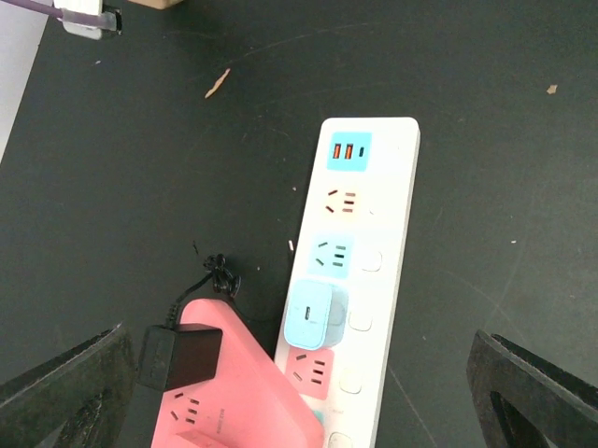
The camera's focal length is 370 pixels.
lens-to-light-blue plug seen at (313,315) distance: 22 cm.
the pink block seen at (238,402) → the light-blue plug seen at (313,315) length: 8 cm.
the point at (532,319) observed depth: 24 cm.
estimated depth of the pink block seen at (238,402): 24 cm.
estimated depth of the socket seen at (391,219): 26 cm.
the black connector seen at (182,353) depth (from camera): 22 cm.
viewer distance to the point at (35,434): 6 cm.
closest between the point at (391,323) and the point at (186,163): The point at (391,323).
